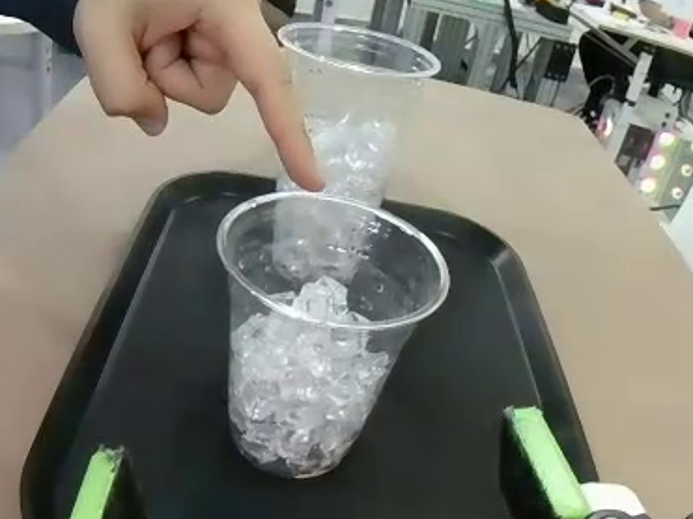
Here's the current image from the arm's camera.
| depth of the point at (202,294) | 39.5 centimetres |
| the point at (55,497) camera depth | 25.5 centimetres |
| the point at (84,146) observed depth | 51.2 centimetres |
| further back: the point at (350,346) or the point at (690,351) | the point at (690,351) |
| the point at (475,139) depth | 69.4 centimetres |
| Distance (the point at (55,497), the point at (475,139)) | 55.7 centimetres |
